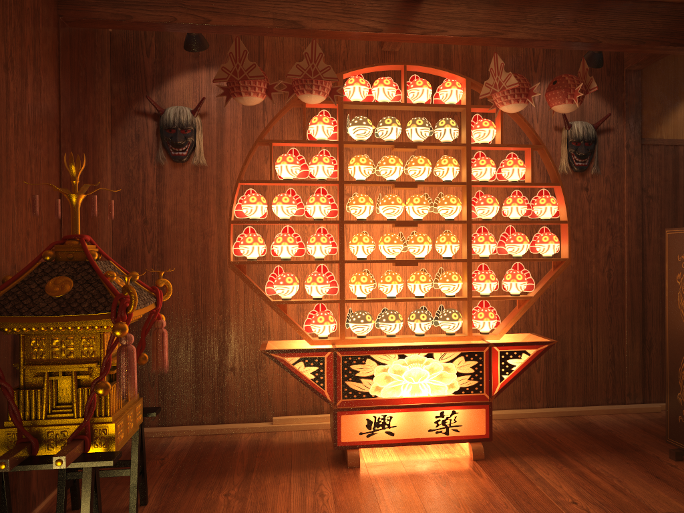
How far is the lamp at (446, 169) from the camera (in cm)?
340.4
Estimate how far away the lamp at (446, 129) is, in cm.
340.3
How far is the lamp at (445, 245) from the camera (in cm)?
340.7
